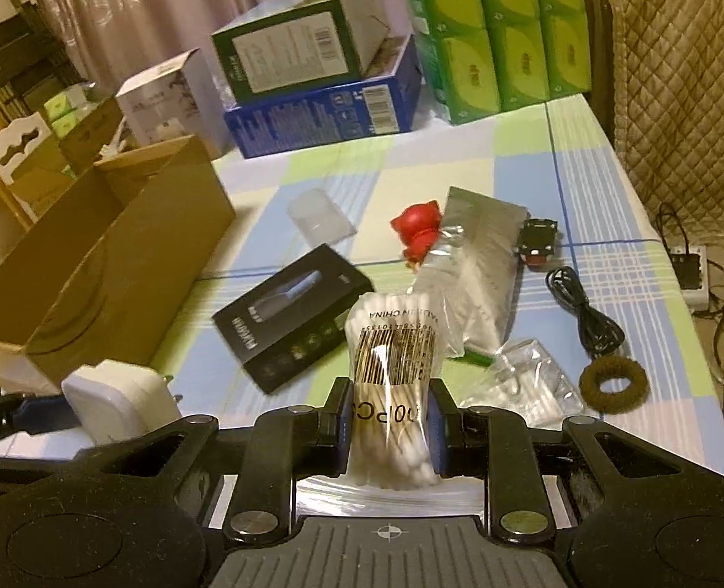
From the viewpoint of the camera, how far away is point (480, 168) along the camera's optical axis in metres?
0.530

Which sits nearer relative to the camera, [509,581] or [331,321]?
[509,581]

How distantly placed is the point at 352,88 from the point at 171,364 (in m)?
0.432

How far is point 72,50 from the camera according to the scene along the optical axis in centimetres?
161.7

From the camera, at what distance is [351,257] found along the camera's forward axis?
0.478 meters

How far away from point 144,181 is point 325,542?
2.102 ft

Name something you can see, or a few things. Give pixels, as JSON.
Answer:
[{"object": "black cable", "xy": [587, 310]}, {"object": "brown hair tie", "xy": [615, 382]}, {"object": "small clear bag", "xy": [526, 382]}]

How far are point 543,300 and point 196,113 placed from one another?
0.621 metres

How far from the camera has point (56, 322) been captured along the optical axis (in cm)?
33.3

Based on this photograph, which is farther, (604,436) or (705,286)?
(705,286)

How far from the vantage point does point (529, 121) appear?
57.9cm

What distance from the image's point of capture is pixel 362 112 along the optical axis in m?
0.626

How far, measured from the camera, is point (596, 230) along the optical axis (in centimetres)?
40.6

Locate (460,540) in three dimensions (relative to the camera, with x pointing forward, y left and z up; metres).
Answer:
(0.054, -0.013, -0.033)

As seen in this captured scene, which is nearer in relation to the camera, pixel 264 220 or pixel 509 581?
pixel 509 581

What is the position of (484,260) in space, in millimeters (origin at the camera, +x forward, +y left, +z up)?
(369, -101, 27)

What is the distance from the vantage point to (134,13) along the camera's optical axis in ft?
4.786

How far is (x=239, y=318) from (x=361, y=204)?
22.5 centimetres
